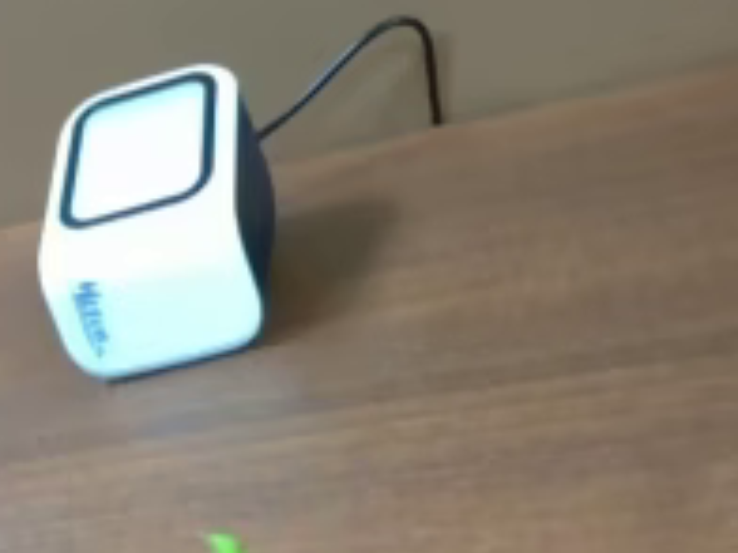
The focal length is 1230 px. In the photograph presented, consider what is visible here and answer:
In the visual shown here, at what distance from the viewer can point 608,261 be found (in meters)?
0.474

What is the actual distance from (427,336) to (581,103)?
0.607ft

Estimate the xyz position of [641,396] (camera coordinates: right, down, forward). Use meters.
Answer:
(0.088, 0.038, 0.402)

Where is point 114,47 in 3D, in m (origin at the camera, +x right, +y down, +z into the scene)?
(-0.135, -0.123, 0.642)

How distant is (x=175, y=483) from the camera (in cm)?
44.5

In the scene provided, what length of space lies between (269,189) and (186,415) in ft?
0.396

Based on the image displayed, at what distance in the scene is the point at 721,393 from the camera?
0.390 m

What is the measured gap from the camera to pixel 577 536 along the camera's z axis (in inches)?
14.15

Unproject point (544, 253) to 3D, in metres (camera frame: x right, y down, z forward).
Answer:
(0.070, -0.010, 0.495)

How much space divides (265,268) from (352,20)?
0.161 metres

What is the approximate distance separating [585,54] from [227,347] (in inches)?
9.29

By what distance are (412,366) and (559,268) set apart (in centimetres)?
7.4

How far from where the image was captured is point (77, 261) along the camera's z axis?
495 mm

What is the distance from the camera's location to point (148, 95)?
550 mm

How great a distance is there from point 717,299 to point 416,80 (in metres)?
0.242

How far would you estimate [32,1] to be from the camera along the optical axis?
634 mm

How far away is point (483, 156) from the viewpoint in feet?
1.921

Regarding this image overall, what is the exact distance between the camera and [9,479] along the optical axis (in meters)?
0.483
